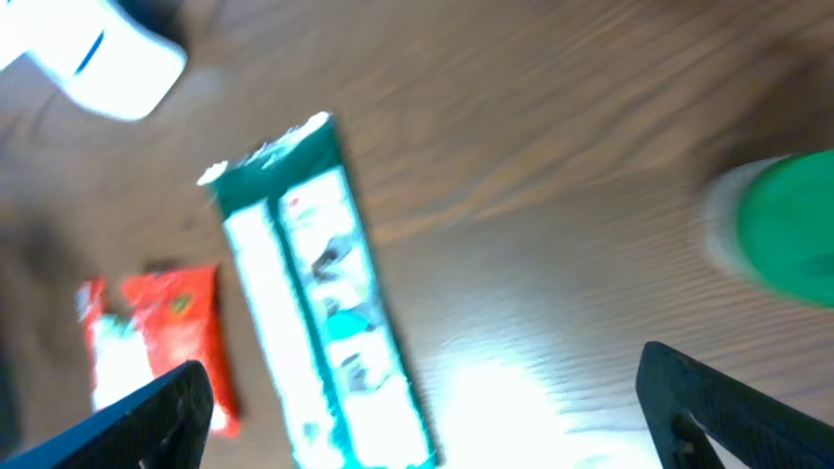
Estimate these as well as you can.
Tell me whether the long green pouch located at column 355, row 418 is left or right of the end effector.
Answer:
Left for the long green pouch.
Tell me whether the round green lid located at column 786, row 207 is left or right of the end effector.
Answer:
Right for the round green lid located at column 786, row 207.
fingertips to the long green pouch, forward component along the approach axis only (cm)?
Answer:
Something like 18.5 centimeters.
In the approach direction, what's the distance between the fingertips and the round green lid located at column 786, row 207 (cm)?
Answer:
Roughly 9.2 centimeters.
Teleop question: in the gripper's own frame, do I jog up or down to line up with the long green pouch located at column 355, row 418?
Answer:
Go down.
